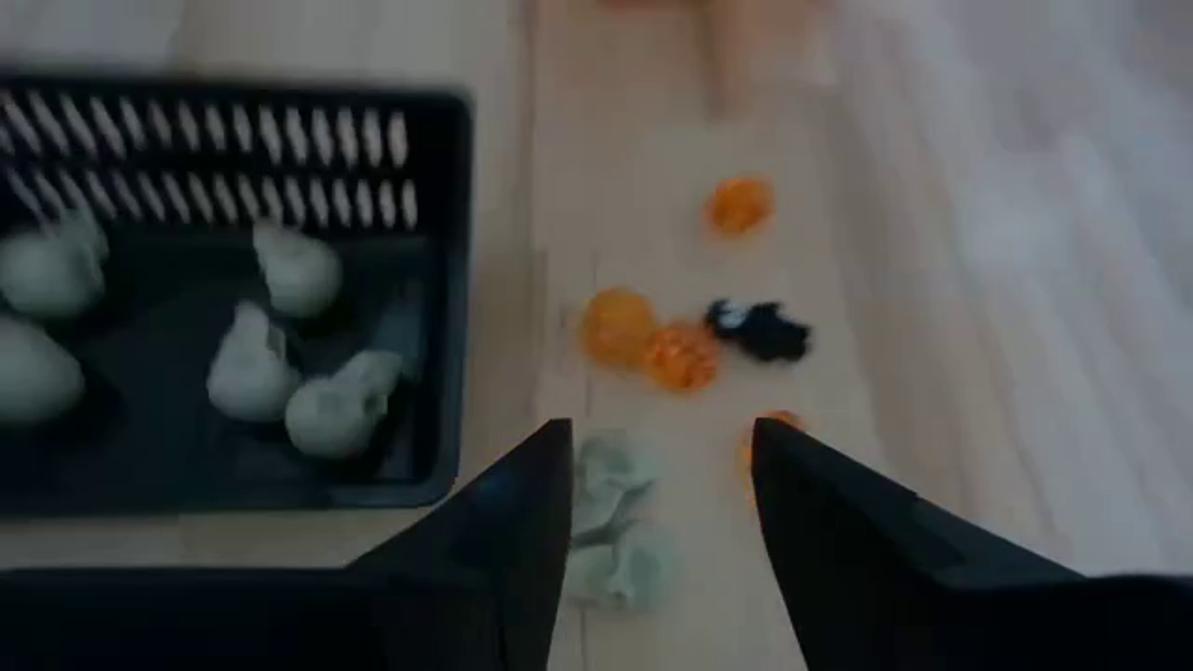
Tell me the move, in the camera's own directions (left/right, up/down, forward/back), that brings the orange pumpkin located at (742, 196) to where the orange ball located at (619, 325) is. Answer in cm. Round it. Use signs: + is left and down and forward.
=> +4, +5, -3
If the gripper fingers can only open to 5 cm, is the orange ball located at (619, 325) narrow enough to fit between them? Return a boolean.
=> true
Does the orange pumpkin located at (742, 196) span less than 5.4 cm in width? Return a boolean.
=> true
